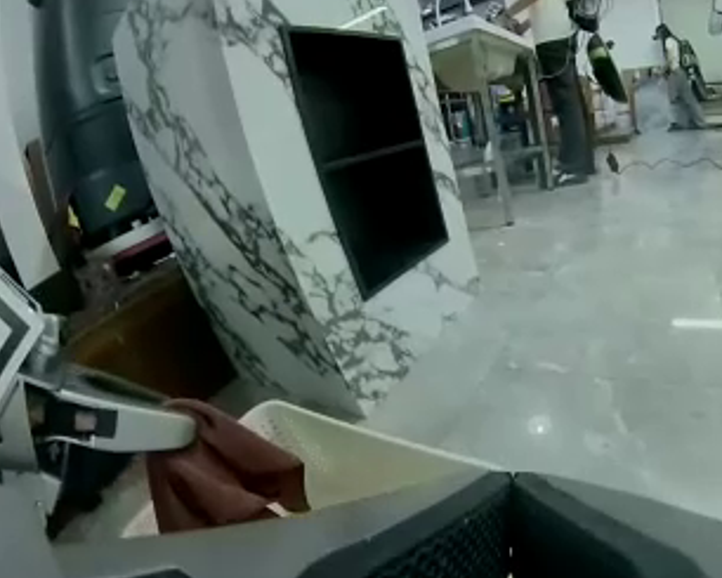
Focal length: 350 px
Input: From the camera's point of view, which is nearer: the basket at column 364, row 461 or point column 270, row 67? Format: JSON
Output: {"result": "basket at column 364, row 461"}
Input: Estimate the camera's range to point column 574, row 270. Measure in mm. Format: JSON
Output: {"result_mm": 776}
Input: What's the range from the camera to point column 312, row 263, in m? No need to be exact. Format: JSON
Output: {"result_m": 0.52}
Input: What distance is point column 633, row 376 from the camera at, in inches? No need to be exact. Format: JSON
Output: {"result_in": 16}
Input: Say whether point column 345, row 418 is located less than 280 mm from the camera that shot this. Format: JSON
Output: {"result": false}
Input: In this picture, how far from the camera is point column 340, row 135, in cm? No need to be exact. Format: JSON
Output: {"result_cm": 55}
